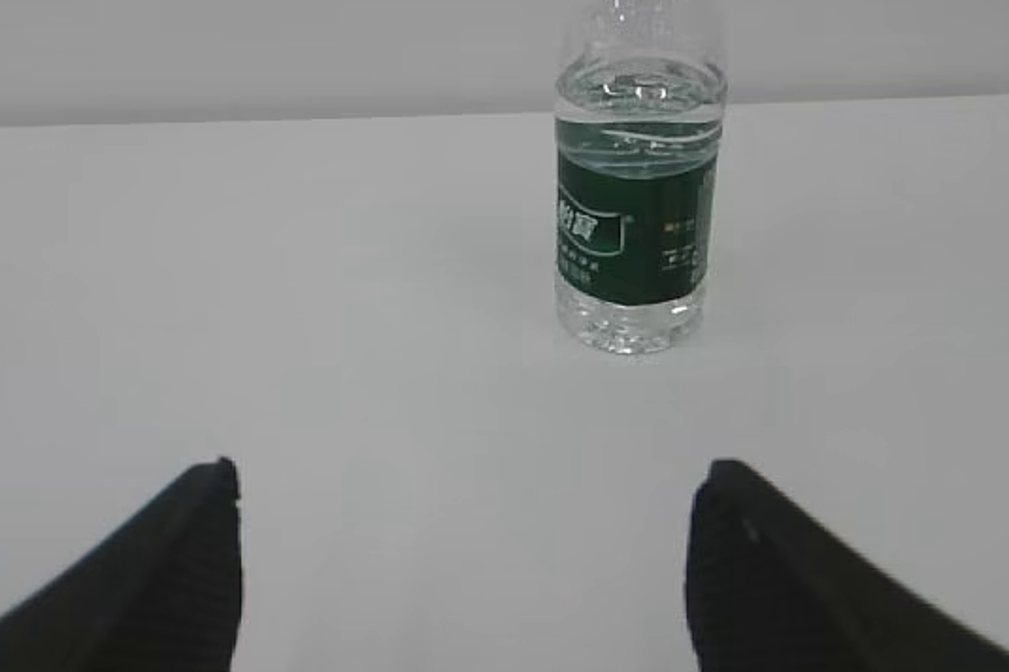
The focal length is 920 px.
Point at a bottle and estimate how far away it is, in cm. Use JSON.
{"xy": [640, 108], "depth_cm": 31.0}
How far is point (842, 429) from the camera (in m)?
0.32
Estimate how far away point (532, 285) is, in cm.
40.7
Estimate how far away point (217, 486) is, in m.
0.11
